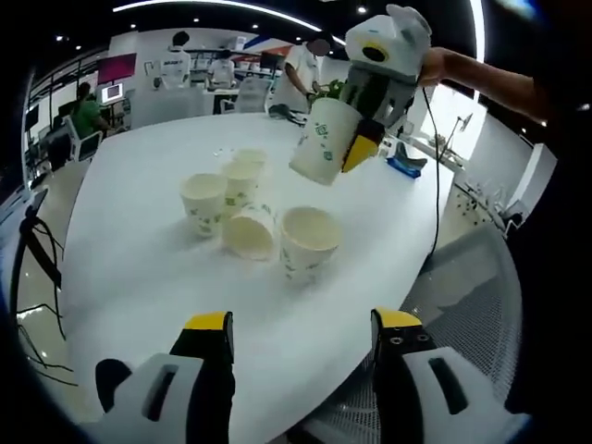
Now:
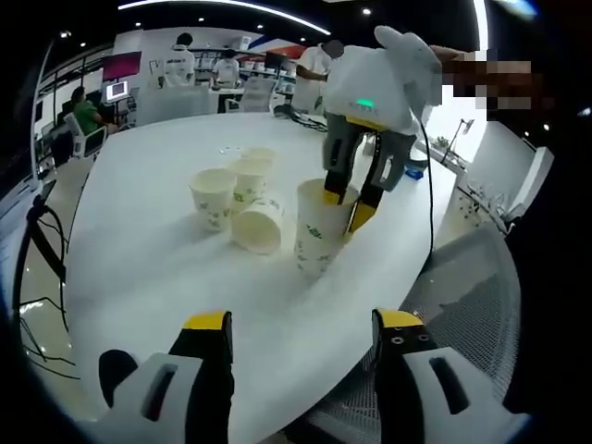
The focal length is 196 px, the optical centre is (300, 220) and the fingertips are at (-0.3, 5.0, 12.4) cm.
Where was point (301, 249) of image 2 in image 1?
[288, 259]
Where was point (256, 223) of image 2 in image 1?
[247, 229]
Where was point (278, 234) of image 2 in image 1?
[270, 240]
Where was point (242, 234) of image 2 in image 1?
[234, 240]
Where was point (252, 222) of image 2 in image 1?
[244, 228]
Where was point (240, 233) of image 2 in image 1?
[232, 239]
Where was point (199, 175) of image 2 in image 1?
[189, 180]
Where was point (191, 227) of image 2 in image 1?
[182, 233]
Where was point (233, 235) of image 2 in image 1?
[225, 241]
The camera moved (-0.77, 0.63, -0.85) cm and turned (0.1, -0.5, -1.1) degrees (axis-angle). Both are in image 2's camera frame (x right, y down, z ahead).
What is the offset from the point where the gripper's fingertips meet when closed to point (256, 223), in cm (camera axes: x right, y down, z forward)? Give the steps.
In image 1: (247, 229)
Lens distortion: small
With the camera's turn undone = (247, 229) rotated by (-0.1, 0.5, 1.1) degrees = (249, 228)
Disparity in x = 249 - 256 = -7 px, too small to triangulate
Estimated depth: about 26.1 cm
Right of the camera: about -6.0 cm
Down from the camera: about 0.3 cm
Offset = (right, down, depth) - fingertips = (-6.0, 0.3, 26.1) - (-0.3, 5.0, 12.4) = (-5.7, -4.7, 13.7) cm
Between the fingers? no
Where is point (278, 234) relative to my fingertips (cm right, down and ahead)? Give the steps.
In image 1: (270, 240)
Lens distortion: small
With the camera's turn undone = (270, 240) rotated by (-0.1, 0.5, 1.1) degrees = (271, 240)
Disparity in x = 271 - 278 = -7 px, too small to triangulate
Estimated depth: about 26.8 cm
Right of the camera = (x - centre x) * depth / focal length = (278 - 300) * 26.8 / 196 = -3.0 cm
Down from the camera = (y - centre y) * depth / focal length = (234 - 220) * 26.8 / 196 = 1.9 cm
Offset = (right, down, depth) - fingertips = (-3.0, 1.9, 26.8) - (-0.3, 5.0, 12.4) = (-2.7, -3.1, 14.4) cm
Between the fingers? no
